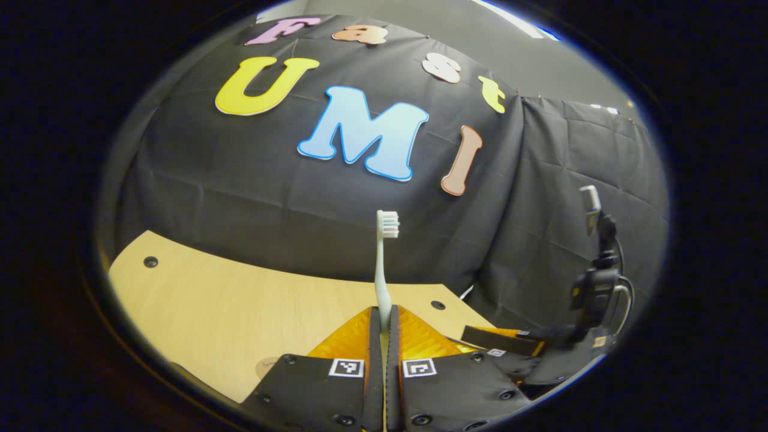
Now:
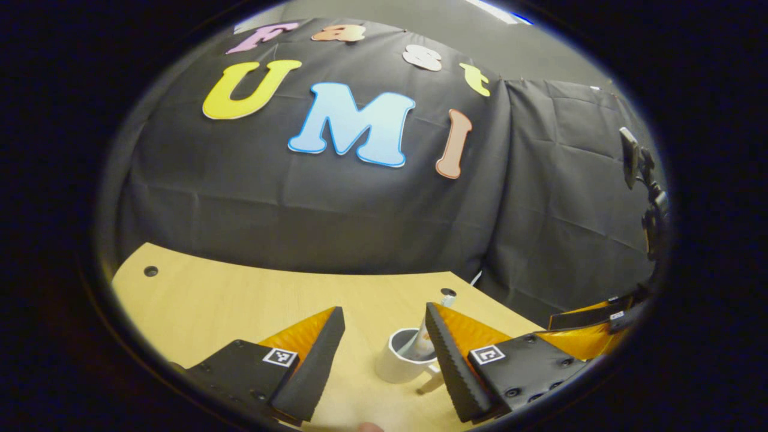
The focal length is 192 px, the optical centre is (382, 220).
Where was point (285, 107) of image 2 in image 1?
[298, 108]
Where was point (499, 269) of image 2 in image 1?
[490, 286]
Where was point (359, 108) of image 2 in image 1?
[372, 116]
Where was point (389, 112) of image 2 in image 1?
[402, 124]
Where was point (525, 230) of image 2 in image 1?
[520, 250]
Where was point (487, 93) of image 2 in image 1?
[502, 110]
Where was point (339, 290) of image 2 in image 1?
[334, 294]
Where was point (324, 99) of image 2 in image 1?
[338, 104]
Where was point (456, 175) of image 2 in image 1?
[460, 192]
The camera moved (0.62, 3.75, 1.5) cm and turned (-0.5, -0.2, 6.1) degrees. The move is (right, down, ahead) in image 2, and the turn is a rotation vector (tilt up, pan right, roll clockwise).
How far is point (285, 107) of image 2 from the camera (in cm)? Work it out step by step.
Same point in image 1: (298, 108)
Lens distortion: too large to triangulate
Estimated depth ~ 46.5 cm
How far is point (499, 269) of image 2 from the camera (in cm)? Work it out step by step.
Same point in image 1: (490, 286)
Lens distortion: too large to triangulate
Estimated depth ~ 86.0 cm
